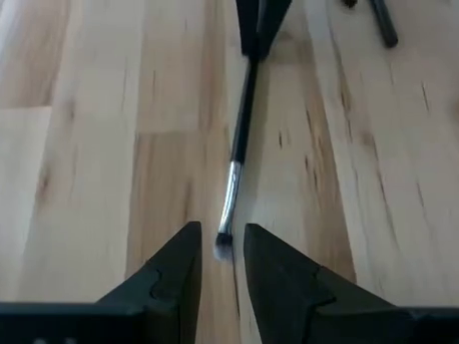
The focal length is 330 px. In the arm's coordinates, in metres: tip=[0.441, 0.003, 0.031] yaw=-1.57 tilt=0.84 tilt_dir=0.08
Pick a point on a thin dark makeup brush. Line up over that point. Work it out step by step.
Thin dark makeup brush: at (239, 140)
Going straight down, the gripper lands at: (229, 255)
Error right in the picture ≈ 0.006 m
Error up in the picture ≈ 0.050 m
Picture right, in the arm's axes = (cos(yaw), sin(yaw)) = (cos(-1.57), sin(-1.57)) = (0.001, -1.000)
Picture up, in the arm's axes = (-sin(yaw), cos(yaw)) = (1.000, 0.001)
Move = error right × picture right + error up × picture up = 0.006 × (0.001, -1.000) + 0.050 × (1.000, 0.001) = (0.050, -0.006) m
Target = tip + move = (0.441, 0.003) + (0.050, -0.006) = (0.491, -0.003) m
Length of the move = √(0.050² + (-0.006)²) = 0.050 m
Lined up already (within 0.02 m)? 0.050 ≥ 0.02, so no
